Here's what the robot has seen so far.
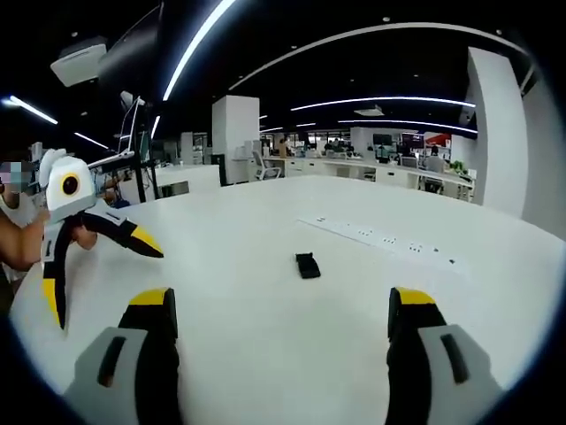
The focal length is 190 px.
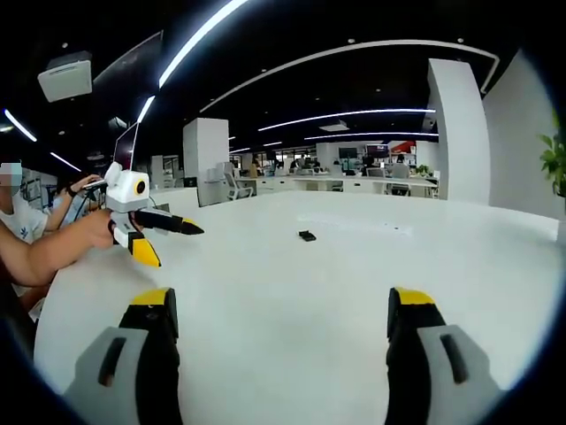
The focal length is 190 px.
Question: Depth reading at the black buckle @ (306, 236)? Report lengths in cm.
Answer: 34.6 centimetres

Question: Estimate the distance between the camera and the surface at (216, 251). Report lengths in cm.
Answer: 32.0 centimetres

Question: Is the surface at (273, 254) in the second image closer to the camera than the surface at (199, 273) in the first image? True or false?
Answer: false

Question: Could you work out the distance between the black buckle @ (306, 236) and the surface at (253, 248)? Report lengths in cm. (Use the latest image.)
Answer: 10.2 centimetres

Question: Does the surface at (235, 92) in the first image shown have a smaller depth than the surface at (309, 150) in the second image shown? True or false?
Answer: true

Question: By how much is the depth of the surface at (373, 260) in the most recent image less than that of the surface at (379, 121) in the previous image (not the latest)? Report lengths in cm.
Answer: 426.3 centimetres

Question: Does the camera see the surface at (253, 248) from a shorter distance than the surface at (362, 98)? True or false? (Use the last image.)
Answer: true

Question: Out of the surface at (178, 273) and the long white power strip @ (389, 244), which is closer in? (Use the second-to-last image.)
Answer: the surface at (178, 273)

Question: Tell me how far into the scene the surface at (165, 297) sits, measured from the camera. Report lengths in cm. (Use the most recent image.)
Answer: 8.6 centimetres

